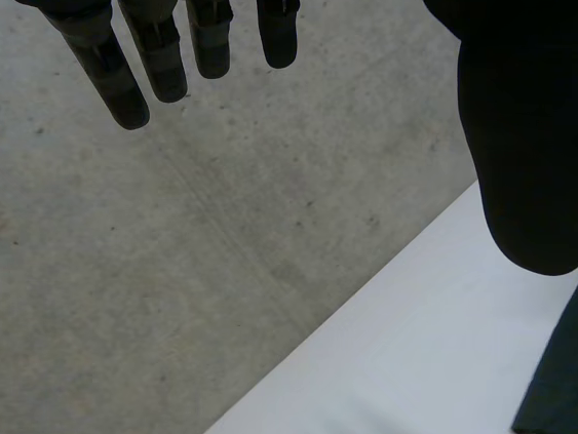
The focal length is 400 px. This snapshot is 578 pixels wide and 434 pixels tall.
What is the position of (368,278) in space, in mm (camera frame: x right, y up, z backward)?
(136, -106, -695)

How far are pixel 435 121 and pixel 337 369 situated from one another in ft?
1.737

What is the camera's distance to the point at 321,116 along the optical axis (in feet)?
2.330

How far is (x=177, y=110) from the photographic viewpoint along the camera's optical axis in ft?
2.082

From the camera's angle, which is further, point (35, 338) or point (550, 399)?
point (35, 338)

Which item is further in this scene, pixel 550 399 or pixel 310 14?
pixel 310 14

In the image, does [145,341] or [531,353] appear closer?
[531,353]

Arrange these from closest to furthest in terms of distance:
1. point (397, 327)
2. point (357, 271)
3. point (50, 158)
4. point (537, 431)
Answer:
point (537, 431), point (397, 327), point (50, 158), point (357, 271)

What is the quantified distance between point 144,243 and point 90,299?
0.104m

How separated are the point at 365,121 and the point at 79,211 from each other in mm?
497

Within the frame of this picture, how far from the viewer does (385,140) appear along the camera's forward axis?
2.440 ft

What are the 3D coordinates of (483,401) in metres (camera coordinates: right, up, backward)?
(0.143, -0.137, -0.294)

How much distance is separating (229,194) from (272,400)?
0.309 m

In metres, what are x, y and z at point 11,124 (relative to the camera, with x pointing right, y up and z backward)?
(-0.388, 0.129, -0.561)

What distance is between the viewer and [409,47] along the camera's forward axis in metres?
0.788

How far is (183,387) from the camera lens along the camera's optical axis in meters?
0.583

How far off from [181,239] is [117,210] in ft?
0.328

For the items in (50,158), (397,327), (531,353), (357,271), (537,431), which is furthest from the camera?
(357,271)

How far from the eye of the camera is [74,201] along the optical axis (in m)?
0.572

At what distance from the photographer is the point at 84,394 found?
0.544 metres

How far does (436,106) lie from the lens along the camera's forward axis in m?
0.789

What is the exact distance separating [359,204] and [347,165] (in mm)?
72

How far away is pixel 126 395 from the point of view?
22.02 inches
